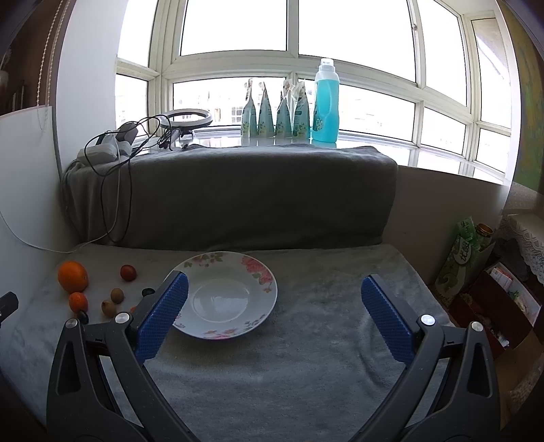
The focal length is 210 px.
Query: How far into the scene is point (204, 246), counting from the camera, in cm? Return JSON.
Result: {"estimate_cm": 44.0}
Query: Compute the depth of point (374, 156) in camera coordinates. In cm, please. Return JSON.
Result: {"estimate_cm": 40.0}
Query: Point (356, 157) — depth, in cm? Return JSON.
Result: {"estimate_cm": 38.8}
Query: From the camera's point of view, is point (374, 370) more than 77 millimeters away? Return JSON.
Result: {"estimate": true}
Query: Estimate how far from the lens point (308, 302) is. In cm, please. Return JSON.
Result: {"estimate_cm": 30.3}
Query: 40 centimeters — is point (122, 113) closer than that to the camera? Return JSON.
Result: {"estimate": false}
